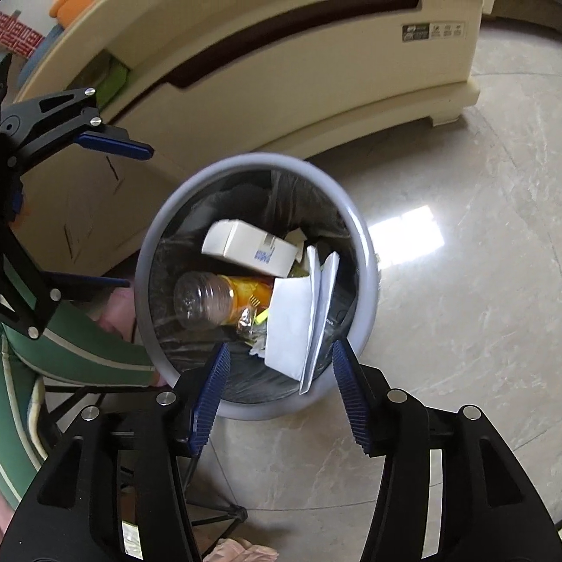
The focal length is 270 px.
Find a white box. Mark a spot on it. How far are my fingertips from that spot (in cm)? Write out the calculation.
Where the fingertips would meet: at (281, 354), depth: about 12.9 cm
White box: at (248, 249), depth: about 27.0 cm
Ahead = object depth - fingertip depth = 27.0 - 12.9 = 14.1 cm
Right of the fingertips: about -3.2 cm
Down from the fingertips: about -6.9 cm
Distance = sqrt(ahead^2 + right^2 + down^2) = sqrt(14.1^2 + (-3.2)^2 + (-6.9)^2) = 16.0 cm
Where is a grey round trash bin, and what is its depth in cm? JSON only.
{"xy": [368, 264], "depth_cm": 16.6}
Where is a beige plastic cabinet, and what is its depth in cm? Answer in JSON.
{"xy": [299, 87], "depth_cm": 27.0}
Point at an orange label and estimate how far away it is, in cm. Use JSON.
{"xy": [240, 291], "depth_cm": 29.4}
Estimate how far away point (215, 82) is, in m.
0.232
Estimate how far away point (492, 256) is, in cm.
32.7
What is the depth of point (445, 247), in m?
0.356
